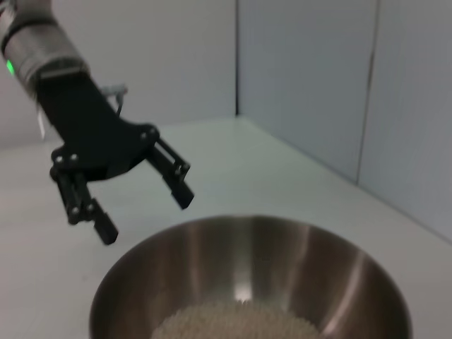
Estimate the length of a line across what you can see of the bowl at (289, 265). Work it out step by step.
Physical size ≈ 22.3 cm
Edges: (105, 277), (389, 277)
Size in pixels = 389 - 105 = 284 px
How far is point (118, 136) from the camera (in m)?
0.35
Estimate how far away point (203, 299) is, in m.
0.41
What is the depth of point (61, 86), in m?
0.37
